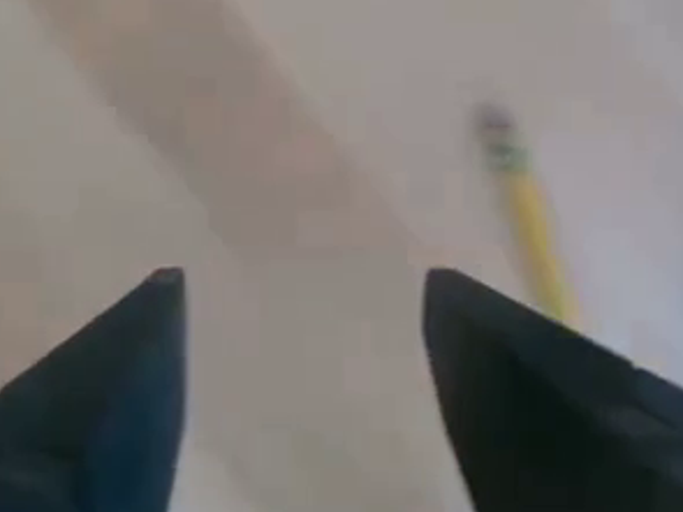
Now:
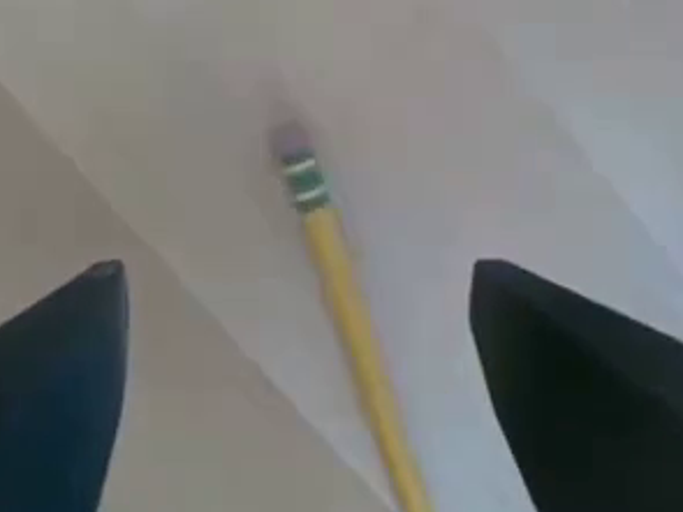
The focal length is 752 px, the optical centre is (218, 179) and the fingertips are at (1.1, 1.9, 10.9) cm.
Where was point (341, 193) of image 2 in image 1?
[537, 163]
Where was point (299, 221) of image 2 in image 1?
[502, 180]
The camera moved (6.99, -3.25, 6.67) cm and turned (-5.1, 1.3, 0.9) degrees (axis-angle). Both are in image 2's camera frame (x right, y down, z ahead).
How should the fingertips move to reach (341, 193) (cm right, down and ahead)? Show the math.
Match in image 1: (537, 163)
Lens distortion: small
With the camera's turn undone = (537, 163) rotated by (5.1, -1.3, -0.9) degrees = (518, 91)
Shift in x = 518 - 341 = 177 px
Pixels from centre = 518 - 218 = 300 px
Depth = (focal length * move right - pixels from centre * move ahead) / shift = (752 * 6.99 - 300 * 6.67) / 177 = (5256.48 - 2001) / 177 = 3255.48 / 177 = 18.4 cm
Right of the camera = (x - centre x) * depth / focal length = (341 - 218) * 18.4 / 752 = 3.0 cm
Down from the camera = (y - centre y) * depth / focal length = (193 - 179) * 18.4 / 752 = 0.3 cm
From the fingertips = (right, down, depth) - fingertips = (3.0, 0.3, 18.4) - (1.1, 1.9, 10.9) = (1.9, -1.6, 7.5) cm
Would the fingertips close on that exact spot? no
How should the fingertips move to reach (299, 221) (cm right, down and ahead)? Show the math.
Match in image 1: (502, 180)
Lens distortion: small
With the camera's turn undone = (502, 180) rotated by (5.1, -1.3, -0.9) degrees = (483, 109)
Shift in x = 483 - 299 = 184 px
Pixels from centre = 483 - 218 = 265 px
Depth = (focal length * move right - pixels from centre * move ahead) / shift = (752 * 6.99 - 265 * 6.67) / 184 = (5256.48 - 1767.55) / 184 = 3488.93 / 184 = 19.0 cm
Right of the camera = (x - centre x) * depth / focal length = (299 - 218) * 19.0 / 752 = 2.0 cm
Down from the camera = (y - centre y) * depth / focal length = (221 - 179) * 19.0 / 752 = 1.1 cm
From the fingertips = (right, down, depth) - fingertips = (2.0, 1.1, 19.0) - (1.1, 1.9, 10.9) = (0.9, -0.8, 8.1) cm
Would the fingertips close on that exact spot? no
